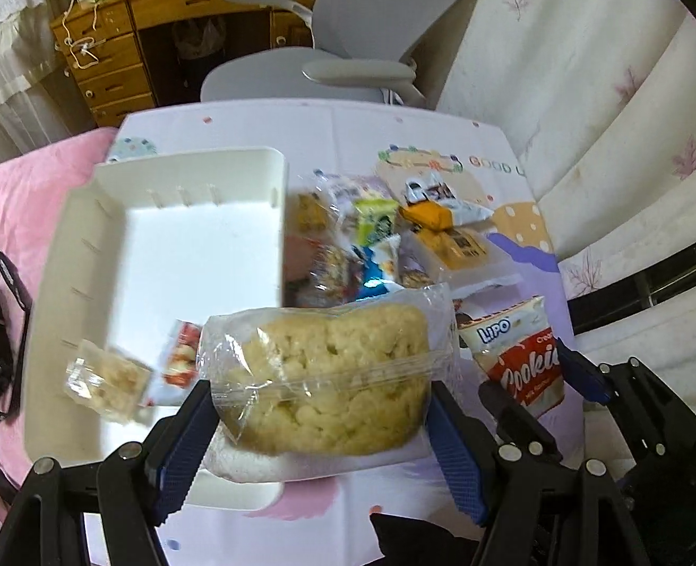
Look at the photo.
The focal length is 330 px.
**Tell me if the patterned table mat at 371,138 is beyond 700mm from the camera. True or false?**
false

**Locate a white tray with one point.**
191,239

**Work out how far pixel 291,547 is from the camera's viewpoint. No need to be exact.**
239mm

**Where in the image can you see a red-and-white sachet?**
180,356

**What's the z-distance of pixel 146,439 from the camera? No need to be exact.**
70mm

